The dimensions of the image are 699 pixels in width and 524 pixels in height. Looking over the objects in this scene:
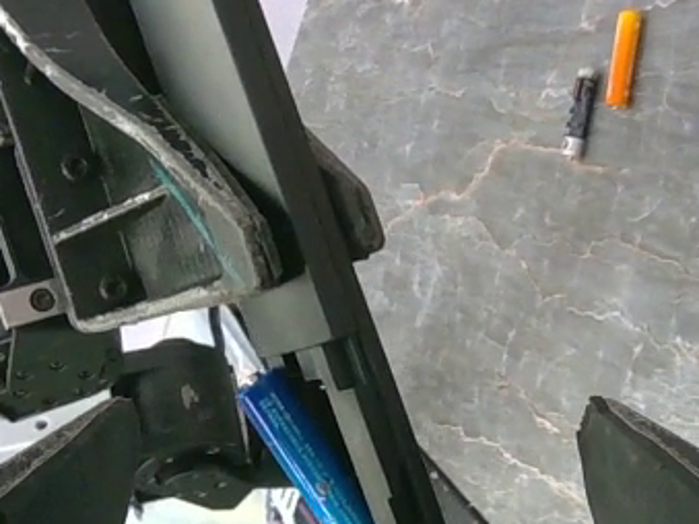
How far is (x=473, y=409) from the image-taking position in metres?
0.427

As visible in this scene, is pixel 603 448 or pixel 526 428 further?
pixel 526 428

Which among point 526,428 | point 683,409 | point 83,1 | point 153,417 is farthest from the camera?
point 153,417

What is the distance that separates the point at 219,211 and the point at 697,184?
25.9 centimetres

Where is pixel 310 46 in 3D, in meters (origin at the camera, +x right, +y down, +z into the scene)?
(-0.030, -0.166, 0.637)

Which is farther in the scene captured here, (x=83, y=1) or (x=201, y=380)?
(x=201, y=380)

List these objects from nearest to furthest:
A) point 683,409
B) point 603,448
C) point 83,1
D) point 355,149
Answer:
point 603,448 < point 83,1 < point 683,409 < point 355,149

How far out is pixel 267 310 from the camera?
6.12 inches

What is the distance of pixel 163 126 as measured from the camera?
0.158 metres

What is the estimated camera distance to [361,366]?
14.3cm

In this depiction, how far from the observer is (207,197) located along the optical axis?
0.468 feet

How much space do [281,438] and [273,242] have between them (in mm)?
42

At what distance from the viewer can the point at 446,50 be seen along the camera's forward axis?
494 mm

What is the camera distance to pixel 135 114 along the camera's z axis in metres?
0.161

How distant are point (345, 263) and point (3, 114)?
0.103m

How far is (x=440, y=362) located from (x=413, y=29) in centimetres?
21.6

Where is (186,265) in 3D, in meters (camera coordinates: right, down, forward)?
(-0.033, 0.001, 0.166)

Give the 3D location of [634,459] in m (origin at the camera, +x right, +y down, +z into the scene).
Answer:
(0.043, 0.030, 0.118)

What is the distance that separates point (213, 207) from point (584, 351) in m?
0.271

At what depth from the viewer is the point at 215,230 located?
143 mm

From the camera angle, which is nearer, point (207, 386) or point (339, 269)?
point (339, 269)

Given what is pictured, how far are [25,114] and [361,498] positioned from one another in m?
0.119

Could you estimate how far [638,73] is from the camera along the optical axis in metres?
0.370
